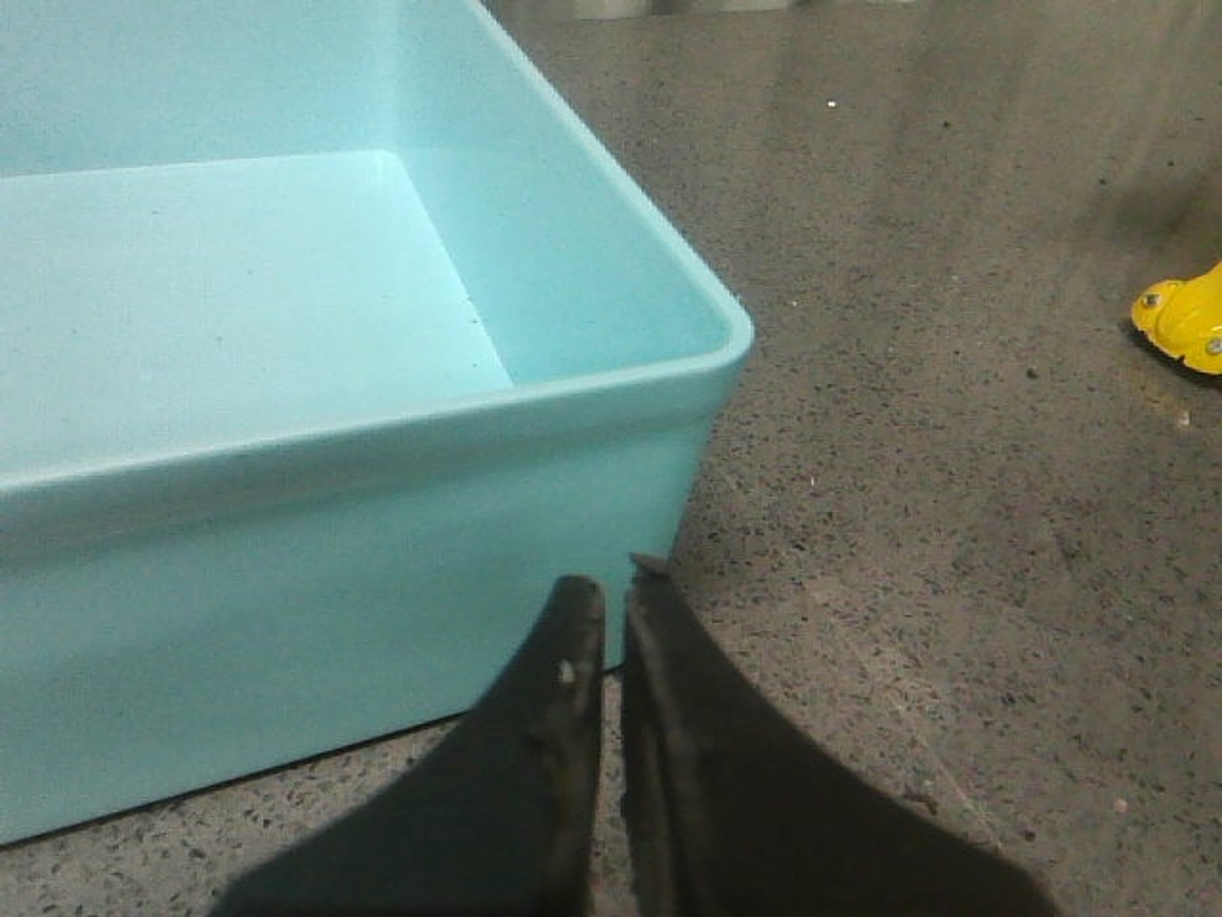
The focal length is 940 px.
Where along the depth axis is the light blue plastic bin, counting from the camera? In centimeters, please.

Maybe 31.9 cm.

